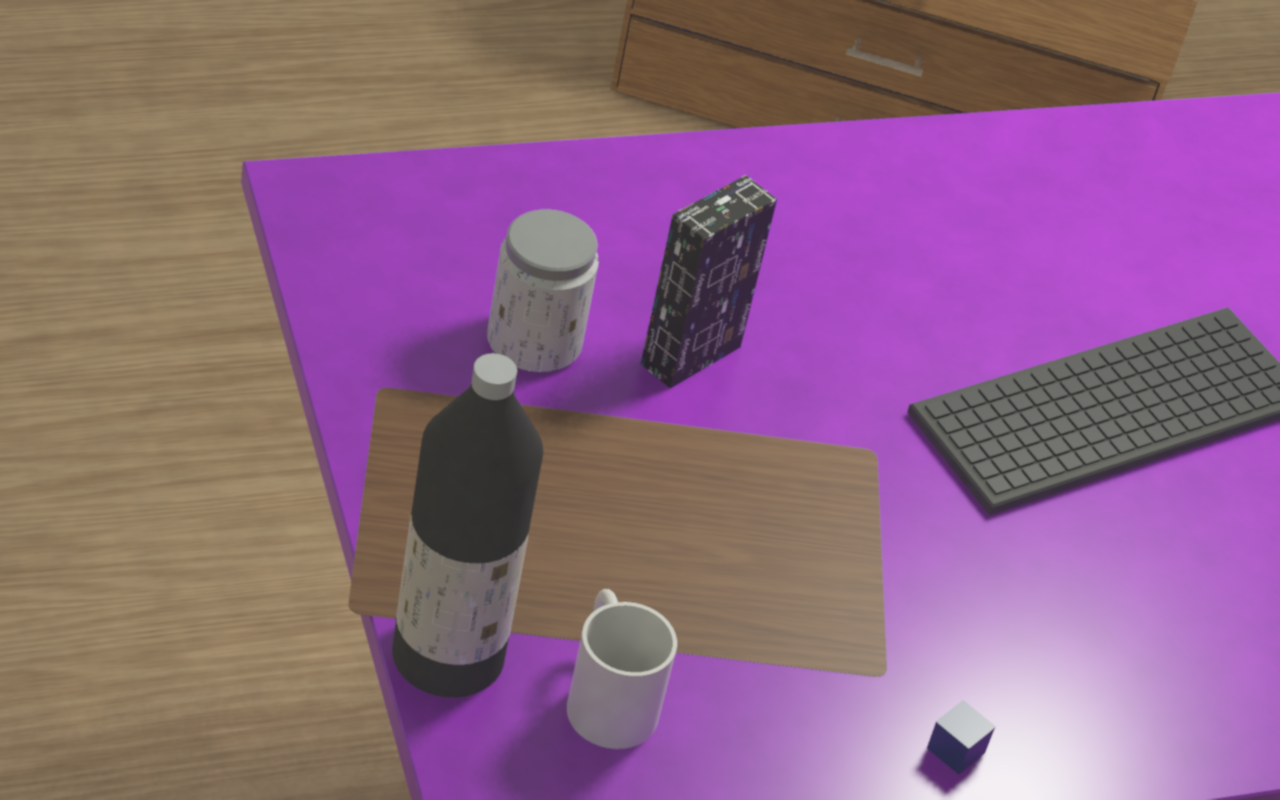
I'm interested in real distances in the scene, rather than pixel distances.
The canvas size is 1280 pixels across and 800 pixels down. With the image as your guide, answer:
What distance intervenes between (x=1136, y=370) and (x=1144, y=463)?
104 mm

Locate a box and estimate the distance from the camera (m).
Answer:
(707, 280), 2.385 m

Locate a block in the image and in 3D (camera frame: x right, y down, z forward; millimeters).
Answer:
[960, 737], at (246, 259, 2188)

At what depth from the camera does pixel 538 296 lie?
2379 millimetres

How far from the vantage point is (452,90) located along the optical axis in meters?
4.175

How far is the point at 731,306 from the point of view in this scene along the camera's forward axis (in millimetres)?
2446

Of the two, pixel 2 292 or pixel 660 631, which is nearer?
pixel 660 631

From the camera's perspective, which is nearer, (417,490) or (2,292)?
(417,490)

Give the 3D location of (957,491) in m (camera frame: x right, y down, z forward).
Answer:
(0.269, 0.078, 2.424)

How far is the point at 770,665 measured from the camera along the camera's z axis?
2.255 meters

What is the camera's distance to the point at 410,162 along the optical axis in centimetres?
261.6

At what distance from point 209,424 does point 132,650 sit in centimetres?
38.4

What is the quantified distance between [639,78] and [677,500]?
6.255ft

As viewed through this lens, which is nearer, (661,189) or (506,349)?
(506,349)

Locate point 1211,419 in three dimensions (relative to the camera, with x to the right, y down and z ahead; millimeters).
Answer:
(502, 17, 2511)

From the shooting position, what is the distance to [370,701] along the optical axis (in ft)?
11.002

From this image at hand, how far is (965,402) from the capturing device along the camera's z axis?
8.145ft

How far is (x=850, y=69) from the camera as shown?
4.076 m

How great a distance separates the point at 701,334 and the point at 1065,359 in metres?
0.343
